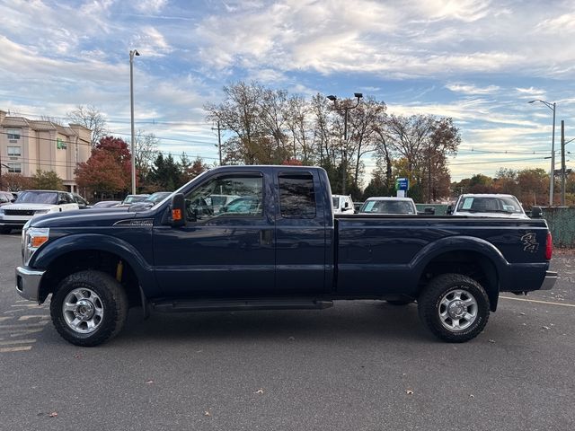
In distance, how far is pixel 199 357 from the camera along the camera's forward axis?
4.55 m

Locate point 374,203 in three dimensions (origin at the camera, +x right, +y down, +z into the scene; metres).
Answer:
(3.01, -0.42, 15.30)

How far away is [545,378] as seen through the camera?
4133 millimetres

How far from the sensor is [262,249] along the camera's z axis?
4.82m

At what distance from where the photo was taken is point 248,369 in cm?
426

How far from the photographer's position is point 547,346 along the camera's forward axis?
503 centimetres

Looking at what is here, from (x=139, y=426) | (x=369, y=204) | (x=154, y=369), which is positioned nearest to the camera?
(x=139, y=426)

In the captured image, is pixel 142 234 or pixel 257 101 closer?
pixel 142 234

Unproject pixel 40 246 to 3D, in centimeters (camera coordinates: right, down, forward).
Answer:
(-267, 34, 477)

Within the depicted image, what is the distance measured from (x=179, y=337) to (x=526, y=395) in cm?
362

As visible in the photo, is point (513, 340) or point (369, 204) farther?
point (369, 204)

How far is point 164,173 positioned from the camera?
64.0m

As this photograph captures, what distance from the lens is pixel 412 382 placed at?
4.02m

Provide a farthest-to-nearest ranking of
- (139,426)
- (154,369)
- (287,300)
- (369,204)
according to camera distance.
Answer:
(369,204) → (287,300) → (154,369) → (139,426)

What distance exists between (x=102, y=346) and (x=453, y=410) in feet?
11.9

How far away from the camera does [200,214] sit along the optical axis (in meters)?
4.86

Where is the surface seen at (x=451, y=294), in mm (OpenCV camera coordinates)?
(1923, 933, 5164)

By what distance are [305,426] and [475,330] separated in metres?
2.81

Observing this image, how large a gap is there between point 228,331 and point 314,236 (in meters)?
1.67

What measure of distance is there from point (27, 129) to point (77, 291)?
71.5m

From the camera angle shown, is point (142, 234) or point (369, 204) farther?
point (369, 204)

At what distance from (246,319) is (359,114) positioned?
42.0 meters

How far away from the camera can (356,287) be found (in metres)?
5.08
